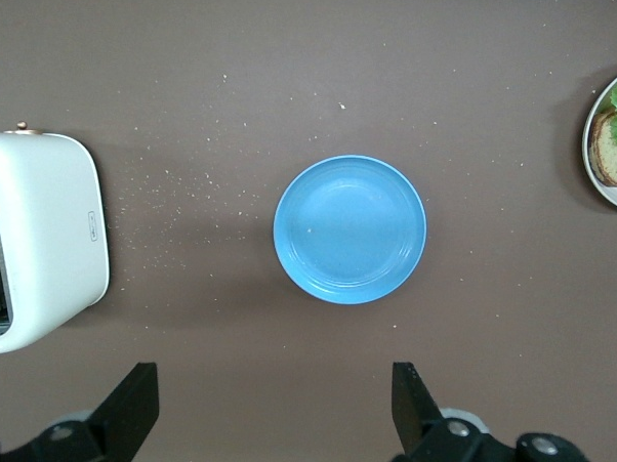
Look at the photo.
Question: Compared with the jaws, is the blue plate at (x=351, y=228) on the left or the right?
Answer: Right

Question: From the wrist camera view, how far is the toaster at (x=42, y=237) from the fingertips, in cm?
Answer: 34.7 cm

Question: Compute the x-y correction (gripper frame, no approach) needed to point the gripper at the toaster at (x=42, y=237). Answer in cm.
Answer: 25.2 cm to the left, 2.5 cm up

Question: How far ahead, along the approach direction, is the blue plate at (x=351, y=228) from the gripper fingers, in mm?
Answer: 371 mm

